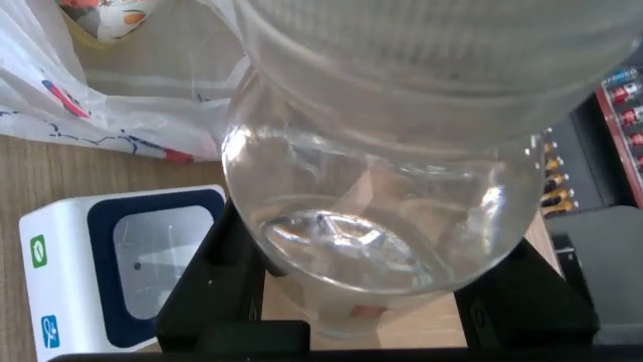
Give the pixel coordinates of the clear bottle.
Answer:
[382,201]

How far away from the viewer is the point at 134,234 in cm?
19.9

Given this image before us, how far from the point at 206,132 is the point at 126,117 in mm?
70

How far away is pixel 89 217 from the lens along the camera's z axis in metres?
0.18

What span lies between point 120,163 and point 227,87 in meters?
0.15

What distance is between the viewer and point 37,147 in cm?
22.0

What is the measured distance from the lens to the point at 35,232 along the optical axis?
188 mm

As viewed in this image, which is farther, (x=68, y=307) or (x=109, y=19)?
(x=109, y=19)

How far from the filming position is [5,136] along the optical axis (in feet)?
0.68

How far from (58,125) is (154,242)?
0.10m

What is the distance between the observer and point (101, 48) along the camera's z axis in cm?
27.1

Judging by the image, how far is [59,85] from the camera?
0.20 meters

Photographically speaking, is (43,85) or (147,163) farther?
(147,163)

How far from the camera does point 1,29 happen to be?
175 mm

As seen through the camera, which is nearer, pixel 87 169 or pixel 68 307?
pixel 68 307

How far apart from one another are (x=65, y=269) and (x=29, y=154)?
0.308 feet

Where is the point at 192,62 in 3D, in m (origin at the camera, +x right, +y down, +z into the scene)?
(-0.139, -0.124, 0.348)

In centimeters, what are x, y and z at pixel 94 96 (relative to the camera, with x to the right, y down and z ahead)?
(-14.2, -5.2, 20.3)
